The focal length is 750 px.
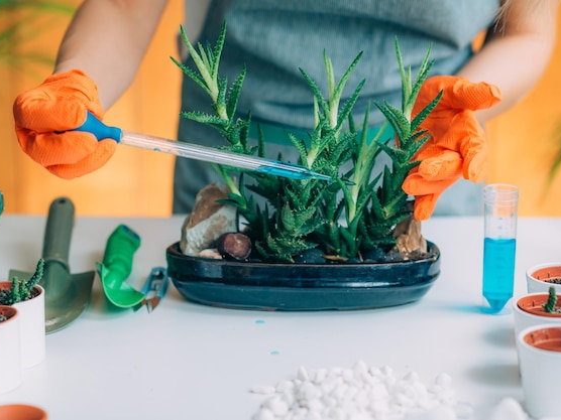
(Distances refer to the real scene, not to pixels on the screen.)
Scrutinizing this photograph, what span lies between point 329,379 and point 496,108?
0.76m

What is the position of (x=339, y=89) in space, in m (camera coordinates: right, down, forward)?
(0.07, -0.14, 0.87)

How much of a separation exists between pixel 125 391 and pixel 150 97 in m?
2.29

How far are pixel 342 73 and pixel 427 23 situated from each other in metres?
0.16

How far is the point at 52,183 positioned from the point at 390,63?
193cm

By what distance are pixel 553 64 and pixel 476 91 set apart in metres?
1.93

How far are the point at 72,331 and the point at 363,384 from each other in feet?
1.17

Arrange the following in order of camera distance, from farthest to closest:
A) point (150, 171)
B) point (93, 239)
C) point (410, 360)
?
point (150, 171), point (93, 239), point (410, 360)

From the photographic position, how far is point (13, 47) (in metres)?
2.50

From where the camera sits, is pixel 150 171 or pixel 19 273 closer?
pixel 19 273

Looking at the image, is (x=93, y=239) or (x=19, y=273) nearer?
(x=19, y=273)

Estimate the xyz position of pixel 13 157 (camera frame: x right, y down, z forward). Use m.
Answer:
(-0.99, -0.19, 2.76)

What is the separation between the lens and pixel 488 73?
3.99 ft

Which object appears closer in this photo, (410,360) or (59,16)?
(410,360)

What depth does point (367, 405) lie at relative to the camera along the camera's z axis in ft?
2.18

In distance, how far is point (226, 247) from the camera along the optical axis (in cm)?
90

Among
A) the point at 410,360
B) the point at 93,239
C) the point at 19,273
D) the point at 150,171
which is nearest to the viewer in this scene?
the point at 410,360

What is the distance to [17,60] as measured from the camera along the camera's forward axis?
90.0 inches

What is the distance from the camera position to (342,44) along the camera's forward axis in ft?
4.11

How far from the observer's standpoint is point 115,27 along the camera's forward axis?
1.21 m

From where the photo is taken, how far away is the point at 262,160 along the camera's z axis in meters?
0.86

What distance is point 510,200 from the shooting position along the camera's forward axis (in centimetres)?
89

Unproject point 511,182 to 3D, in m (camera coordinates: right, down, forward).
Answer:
(0.85, -0.10, 2.78)
